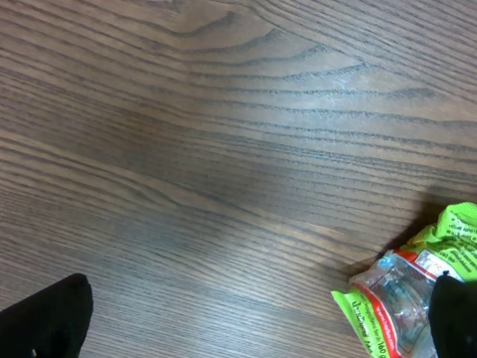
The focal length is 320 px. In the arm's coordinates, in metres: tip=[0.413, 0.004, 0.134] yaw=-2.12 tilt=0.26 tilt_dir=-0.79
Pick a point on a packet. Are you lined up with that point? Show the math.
Packet: at (472, 247)
Going straight down, the gripper lands at: (243, 186)
Error right in the image ~ 0.154 m
Error up in the image ~ -0.033 m
Image right, in the arm's axes = (cos(yaw), sin(yaw)) = (cos(-2.12), sin(-2.12)) = (-0.522, -0.853)
Image up, in the arm's axes = (-sin(yaw), cos(yaw)) = (0.853, -0.522)
Move = error right * image right + error up * image up = 0.154 * (-0.522, -0.853) + (-0.033) * (0.853, -0.522) = (-0.109, -0.114) m
New position = tip + move = (0.413, 0.004) + (-0.109, -0.114) = (0.304, -0.110) m
Distance to move = sqrt((-0.109)**2 + (-0.114)**2) = 0.158 m
Lined up (within 0.02 m)? 0.158 >= 0.02, so no
